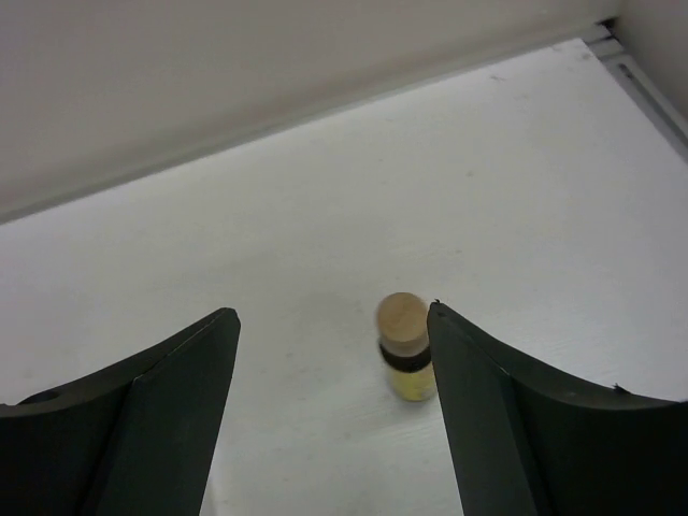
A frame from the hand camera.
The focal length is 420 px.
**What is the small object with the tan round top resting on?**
It is resting on a flat white surface.

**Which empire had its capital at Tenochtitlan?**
The Aztec Empire

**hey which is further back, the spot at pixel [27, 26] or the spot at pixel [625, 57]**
spot at pixel [625, 57]

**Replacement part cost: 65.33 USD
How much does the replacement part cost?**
The replacement part costs 65.33 USD.

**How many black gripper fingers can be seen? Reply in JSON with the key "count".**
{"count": 2}

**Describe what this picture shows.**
A robot gripper is positioned above a plain pale surface, with a small cylindrical item close to one of its jaws and a wall behind.

